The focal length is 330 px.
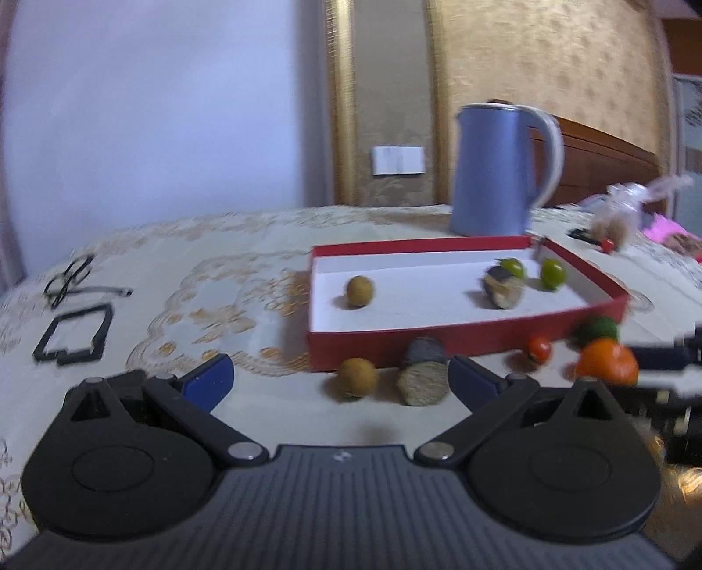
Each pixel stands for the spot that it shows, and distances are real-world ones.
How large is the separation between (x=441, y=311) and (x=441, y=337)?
82mm

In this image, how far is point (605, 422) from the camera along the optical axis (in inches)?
2.10

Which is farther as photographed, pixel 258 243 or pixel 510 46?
pixel 510 46

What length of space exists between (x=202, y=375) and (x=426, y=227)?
531 mm

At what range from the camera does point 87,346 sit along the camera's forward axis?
0.24 metres

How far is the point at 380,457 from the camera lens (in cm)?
5.9

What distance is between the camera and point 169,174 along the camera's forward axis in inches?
35.24

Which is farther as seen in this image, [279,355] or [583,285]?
[583,285]

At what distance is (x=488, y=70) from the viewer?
991 mm

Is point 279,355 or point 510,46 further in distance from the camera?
point 510,46

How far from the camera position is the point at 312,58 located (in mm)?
879

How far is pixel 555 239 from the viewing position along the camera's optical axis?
50.7 cm

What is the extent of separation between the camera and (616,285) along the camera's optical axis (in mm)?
254

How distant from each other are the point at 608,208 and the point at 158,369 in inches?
26.72

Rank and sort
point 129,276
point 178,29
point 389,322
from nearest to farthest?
1. point 389,322
2. point 129,276
3. point 178,29

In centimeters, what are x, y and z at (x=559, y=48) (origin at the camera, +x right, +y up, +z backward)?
(105.3, 110.7, -101.3)

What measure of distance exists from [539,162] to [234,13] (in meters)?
1.23

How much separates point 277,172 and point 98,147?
629mm

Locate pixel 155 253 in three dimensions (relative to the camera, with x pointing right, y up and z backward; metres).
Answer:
(-0.323, 0.042, -0.504)

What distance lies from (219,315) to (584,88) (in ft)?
6.21

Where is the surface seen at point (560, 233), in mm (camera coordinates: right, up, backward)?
(440, 88, -546)

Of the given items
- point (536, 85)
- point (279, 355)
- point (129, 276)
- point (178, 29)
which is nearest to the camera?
point (279, 355)

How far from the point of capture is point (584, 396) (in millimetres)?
73
